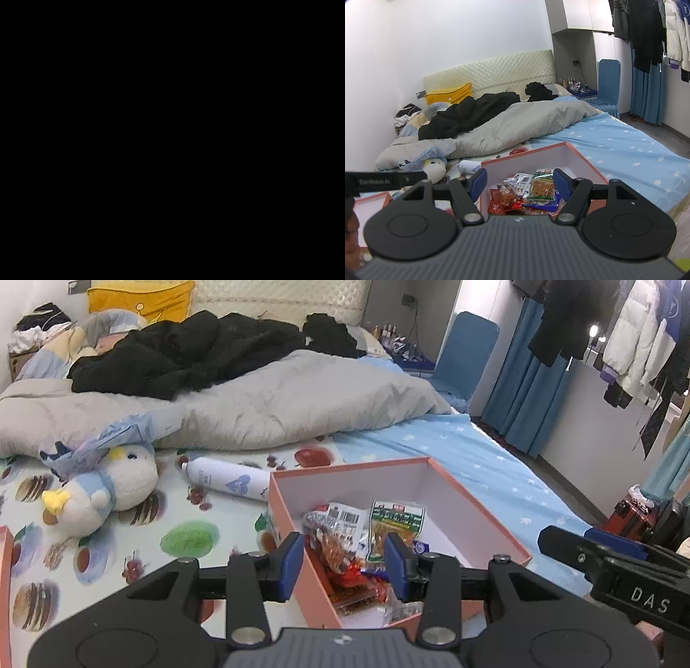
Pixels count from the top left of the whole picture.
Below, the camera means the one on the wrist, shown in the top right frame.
pixel (520, 86) vs the pink box seen at (524, 159), which is further away

Pixel (520, 86), by depth.

How far away does the blue starred sheet seen at (625, 151) sit from the point where this was shot?

Roughly 61.2 cm from the viewpoint.

Depth reading at the green-labelled packet seen at (542, 185)?

About 49.4 cm.

How much distance separates the camera from pixel (573, 21)?

Roughly 141.0 cm from the viewpoint.

Find the real distance, not the image one, between the blue starred sheet seen at (625, 151) and the pink box seen at (524, 159).

approx 46.7 cm

Compute the depth of pixel (489, 21) in camera coordinates.

Pixel (489, 21) sits about 171.7 cm away.

Which one is more distant from the lens: pixel (452, 61) or pixel (597, 142)?

Probably pixel (452, 61).

Which of pixel (531, 195) or pixel (466, 126) is the shorter distance from the camera?

pixel (531, 195)

